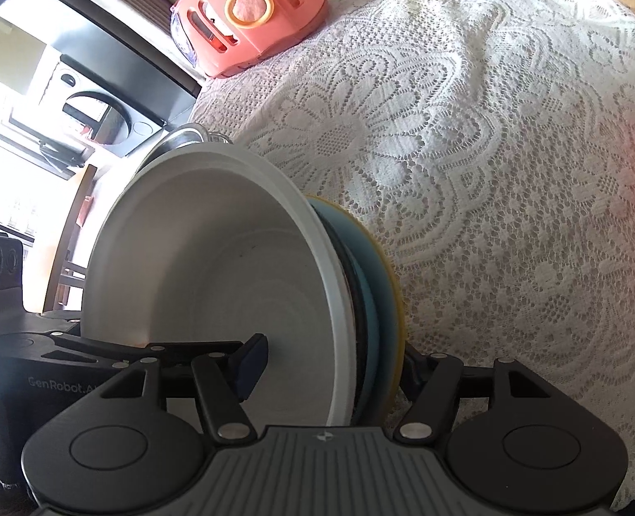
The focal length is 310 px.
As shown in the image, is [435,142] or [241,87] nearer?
[435,142]

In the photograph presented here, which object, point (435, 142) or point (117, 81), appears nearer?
point (435, 142)

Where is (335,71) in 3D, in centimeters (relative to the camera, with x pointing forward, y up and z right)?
(26.7, 18.6, 1.6)

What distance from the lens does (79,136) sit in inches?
59.73

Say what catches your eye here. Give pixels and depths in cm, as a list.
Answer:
- white bowl (221, 270): 16.4 cm
- pink plastic basket (246, 26): 28.0 cm

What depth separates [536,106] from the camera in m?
0.157

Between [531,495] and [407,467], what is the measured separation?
0.025 metres

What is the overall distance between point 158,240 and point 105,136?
195.7cm

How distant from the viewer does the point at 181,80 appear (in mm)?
1180

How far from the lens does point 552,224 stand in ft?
0.446

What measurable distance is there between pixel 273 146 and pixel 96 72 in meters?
1.501

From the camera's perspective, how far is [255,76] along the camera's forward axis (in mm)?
343

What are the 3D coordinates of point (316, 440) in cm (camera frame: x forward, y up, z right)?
(5.3, -3.6, 0.0)

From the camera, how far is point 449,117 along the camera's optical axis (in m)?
0.186

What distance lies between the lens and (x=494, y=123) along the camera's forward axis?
17.2cm

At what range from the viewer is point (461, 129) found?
0.595 ft

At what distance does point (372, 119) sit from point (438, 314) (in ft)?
0.515

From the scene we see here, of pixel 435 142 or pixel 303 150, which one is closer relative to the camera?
pixel 435 142
